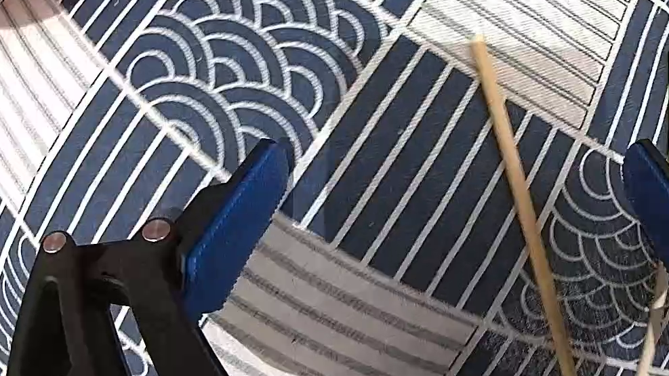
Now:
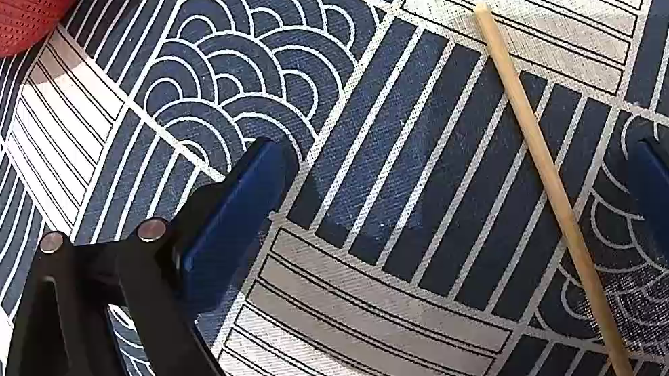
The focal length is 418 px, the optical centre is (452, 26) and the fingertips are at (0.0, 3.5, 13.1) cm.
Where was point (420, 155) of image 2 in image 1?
[413, 163]
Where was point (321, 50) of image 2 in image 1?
[327, 53]
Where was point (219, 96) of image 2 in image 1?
[215, 81]
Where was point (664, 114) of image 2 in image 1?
[616, 151]
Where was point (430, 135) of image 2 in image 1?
[423, 146]
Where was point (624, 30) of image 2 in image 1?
[592, 76]
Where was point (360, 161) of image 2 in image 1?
[357, 163]
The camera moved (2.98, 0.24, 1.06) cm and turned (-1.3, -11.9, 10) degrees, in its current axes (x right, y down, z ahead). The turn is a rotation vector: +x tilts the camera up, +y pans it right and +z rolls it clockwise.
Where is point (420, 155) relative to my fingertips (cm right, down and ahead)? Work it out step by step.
Match in image 1: (413, 163)
Lens distortion: small
With the camera's turn undone = (413, 163) rotated by (1.3, 11.9, -10) degrees = (523, 151)
Disparity in x = 523 − 420 = 103 px
Pixels from centre = 523 − 452 = 71 px
Depth = (focal length × move right − pixels from centre × move ahead) ÷ disparity = (418 × 2.98 − 71 × 1.06) ÷ 103 = (1245.64 − 75.26) ÷ 103 = 1170.38 ÷ 103 = 11.4 cm
Right of the camera ≈ -0.9 cm
Down from the camera ≈ 3.7 cm
Offset = (right, down, depth) − fingertips = (-0.9, 3.7, 11.4) − (0.0, 3.5, 13.1) = (-0.9, 0.2, -1.7) cm
Between the fingers? yes
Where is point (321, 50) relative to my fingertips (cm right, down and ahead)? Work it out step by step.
Match in image 1: (327, 53)
Lens distortion: small
With the camera's turn undone = (327, 53) rotated by (1.3, 11.9, -10) degrees = (422, 56)
Disparity in x = 422 − 321 = 101 px
Pixels from centre = 422 − 452 = -30 px
Depth = (focal length × move right − pixels from centre × move ahead) ÷ disparity = (418 × 2.98 − (-30) × 1.06) ÷ 101 = (1245.64 − (-31.8)) ÷ 101 = 1277.44 ÷ 101 = 12.6 cm
Right of the camera = (x − centre x) × depth ÷ focal length = (321 − 452) × 12.6 ÷ 418 = -3.9 cm
Down from the camera = (y − centre y) × depth ÷ focal length = (50 − 26) × 12.6 ÷ 418 = 0.7 cm
Offset = (right, down, depth) − fingertips = (-3.9, 0.7, 12.6) − (0.0, 3.5, 13.1) = (-3.9, -2.8, -0.5) cm
Between the fingers? no
